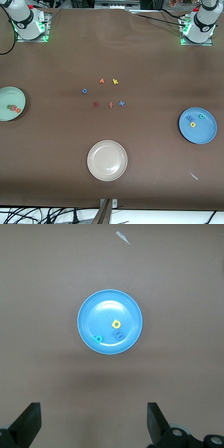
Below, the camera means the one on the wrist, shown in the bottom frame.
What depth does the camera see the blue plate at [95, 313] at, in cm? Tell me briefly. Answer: It's roughly 56.3 centimetres from the lens.
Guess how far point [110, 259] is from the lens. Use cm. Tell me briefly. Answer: Around 55.1 centimetres.
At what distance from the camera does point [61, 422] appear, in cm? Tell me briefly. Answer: 61.2 centimetres, roughly.
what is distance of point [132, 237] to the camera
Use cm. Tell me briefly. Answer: 54.4 centimetres.
